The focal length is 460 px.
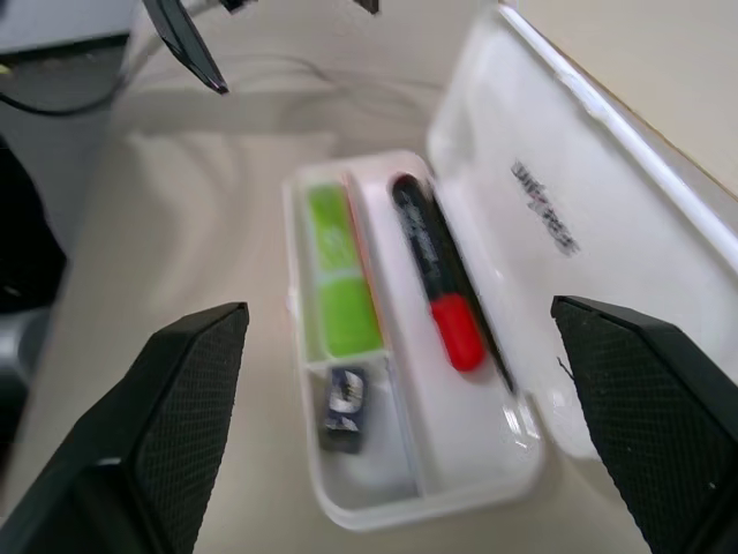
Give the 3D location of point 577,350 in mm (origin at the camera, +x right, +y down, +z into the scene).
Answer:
(44, 15, 93)

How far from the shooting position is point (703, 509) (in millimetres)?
59

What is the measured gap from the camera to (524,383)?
0.18 metres

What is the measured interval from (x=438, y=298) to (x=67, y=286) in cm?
19.9

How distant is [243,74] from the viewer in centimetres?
36.3

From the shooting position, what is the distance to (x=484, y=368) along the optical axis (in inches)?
7.35

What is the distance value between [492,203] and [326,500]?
14.2cm

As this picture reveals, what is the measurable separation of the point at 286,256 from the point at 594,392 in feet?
0.56

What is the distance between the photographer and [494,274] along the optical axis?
0.20 metres

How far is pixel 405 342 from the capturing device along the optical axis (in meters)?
0.20

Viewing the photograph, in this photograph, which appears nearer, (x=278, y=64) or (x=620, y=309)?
(x=620, y=309)

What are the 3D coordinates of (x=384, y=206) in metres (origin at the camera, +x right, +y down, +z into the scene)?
(0.012, -0.039, 0.250)

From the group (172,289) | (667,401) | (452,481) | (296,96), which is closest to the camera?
(667,401)

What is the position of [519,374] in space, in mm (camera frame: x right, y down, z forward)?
(63, 39, 182)

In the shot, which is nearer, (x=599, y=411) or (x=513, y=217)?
(x=599, y=411)

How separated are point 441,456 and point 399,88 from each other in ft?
0.84

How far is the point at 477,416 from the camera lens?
17.5 centimetres

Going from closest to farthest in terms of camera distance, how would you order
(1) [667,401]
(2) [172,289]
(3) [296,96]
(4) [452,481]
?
(1) [667,401], (4) [452,481], (2) [172,289], (3) [296,96]

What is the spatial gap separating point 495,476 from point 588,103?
127 millimetres

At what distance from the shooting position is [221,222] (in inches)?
9.97

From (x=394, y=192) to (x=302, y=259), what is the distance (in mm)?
61

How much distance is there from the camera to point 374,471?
0.541 ft

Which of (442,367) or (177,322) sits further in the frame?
(442,367)
